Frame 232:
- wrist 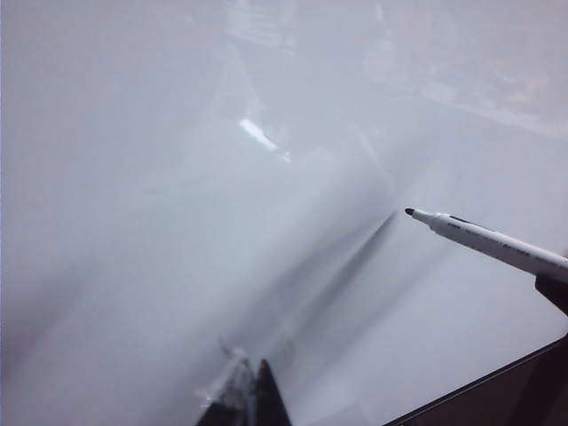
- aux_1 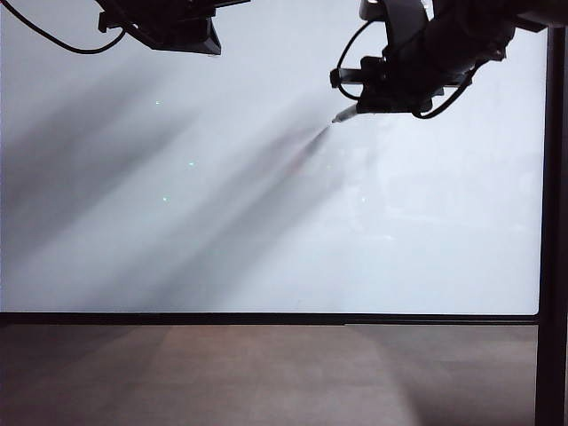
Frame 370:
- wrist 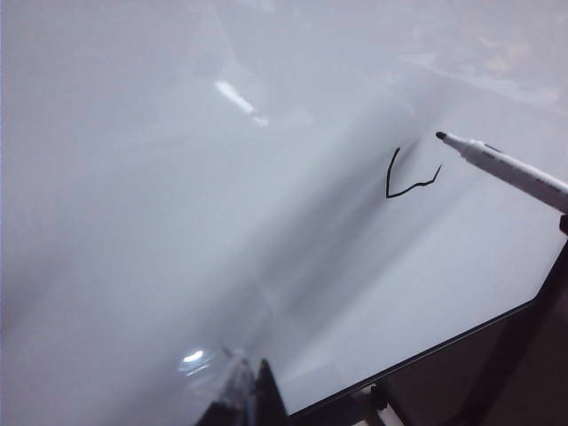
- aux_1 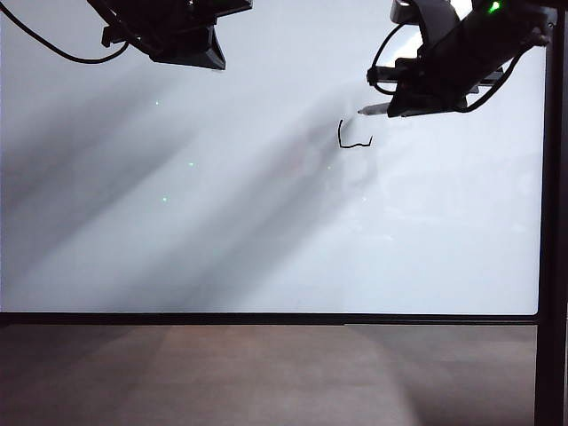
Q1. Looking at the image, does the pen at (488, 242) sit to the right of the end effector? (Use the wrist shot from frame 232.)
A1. yes

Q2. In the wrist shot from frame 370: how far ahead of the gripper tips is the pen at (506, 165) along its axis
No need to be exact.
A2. approximately 16 cm

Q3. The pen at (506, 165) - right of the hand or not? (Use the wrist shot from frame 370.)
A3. yes

